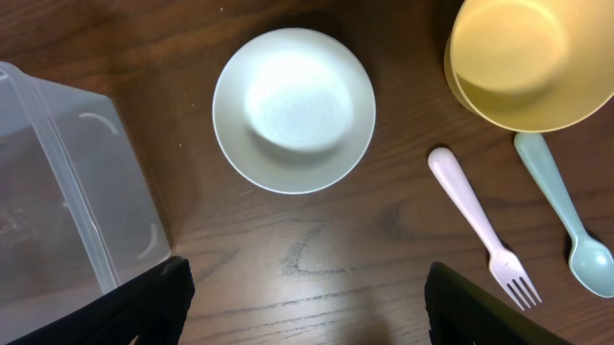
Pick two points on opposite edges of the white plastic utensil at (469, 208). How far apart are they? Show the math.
Real size ≈ 17.1 cm
Edges: (434, 149), (530, 308)
Size in the image = √((530 - 434)² + (308 - 149)²) = 186 px
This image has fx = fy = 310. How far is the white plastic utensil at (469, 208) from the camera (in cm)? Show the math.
Distance from the camera = focal length × real size / size in the image = 310 × 17.1 / 186 = 28.5 cm
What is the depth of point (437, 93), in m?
0.262
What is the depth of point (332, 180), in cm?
23.4
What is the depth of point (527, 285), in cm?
27.6
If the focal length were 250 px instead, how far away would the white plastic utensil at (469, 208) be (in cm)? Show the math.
Distance from the camera = focal length × real size / size in the image = 250 × 17.1 / 186 = 23.0 cm
